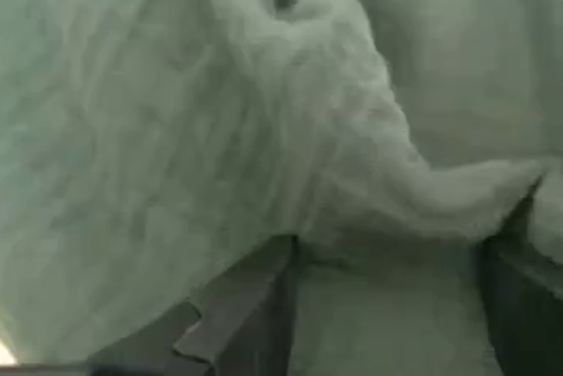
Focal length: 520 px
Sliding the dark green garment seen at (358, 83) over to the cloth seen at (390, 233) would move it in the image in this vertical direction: down.
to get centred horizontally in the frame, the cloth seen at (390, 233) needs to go left.
